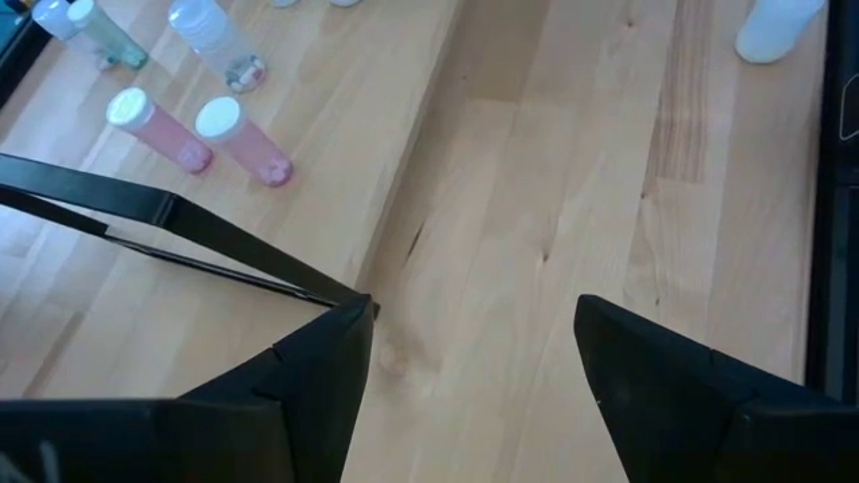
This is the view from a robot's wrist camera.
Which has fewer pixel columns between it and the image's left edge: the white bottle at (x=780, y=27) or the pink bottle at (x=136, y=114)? the pink bottle
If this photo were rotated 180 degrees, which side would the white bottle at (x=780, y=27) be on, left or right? left
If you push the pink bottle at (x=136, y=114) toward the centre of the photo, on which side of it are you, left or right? left
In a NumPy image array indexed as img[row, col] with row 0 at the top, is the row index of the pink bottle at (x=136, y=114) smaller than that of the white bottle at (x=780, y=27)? no
